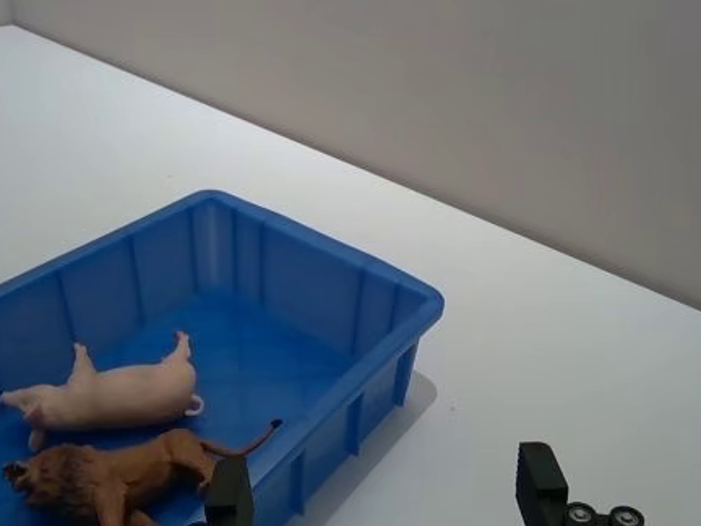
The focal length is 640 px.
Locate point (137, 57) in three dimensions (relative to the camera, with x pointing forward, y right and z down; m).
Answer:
(0.762, -0.247, -0.238)

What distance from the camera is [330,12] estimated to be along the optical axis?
1.913ft

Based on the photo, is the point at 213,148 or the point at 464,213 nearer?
the point at 464,213

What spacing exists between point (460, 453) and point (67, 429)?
206 millimetres

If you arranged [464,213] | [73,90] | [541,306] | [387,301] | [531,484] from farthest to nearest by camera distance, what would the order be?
1. [73,90]
2. [464,213]
3. [541,306]
4. [387,301]
5. [531,484]

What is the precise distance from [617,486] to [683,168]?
0.244 m

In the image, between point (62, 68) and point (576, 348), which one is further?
point (62, 68)

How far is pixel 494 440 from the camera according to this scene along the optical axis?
354 mm

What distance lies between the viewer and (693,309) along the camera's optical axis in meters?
0.479

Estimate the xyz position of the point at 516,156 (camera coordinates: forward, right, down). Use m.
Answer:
(0.530, 0.137, -0.087)

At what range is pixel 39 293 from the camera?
0.326m

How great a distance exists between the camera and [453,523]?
1.011 feet

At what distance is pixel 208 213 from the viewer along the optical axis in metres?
0.412

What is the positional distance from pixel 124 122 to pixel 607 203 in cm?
46.5

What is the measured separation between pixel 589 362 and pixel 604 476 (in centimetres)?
9.5

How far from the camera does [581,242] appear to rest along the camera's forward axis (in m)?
0.525

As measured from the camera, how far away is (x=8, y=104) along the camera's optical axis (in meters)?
0.663

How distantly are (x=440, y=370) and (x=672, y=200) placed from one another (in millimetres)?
225

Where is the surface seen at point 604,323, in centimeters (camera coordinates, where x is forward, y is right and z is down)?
(45.3, 18.3, 4.4)

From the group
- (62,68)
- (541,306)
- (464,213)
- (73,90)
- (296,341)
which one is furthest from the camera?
(62,68)

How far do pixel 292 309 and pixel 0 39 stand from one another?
64.5cm

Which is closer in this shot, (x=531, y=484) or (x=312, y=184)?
(x=531, y=484)

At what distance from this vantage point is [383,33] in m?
0.558
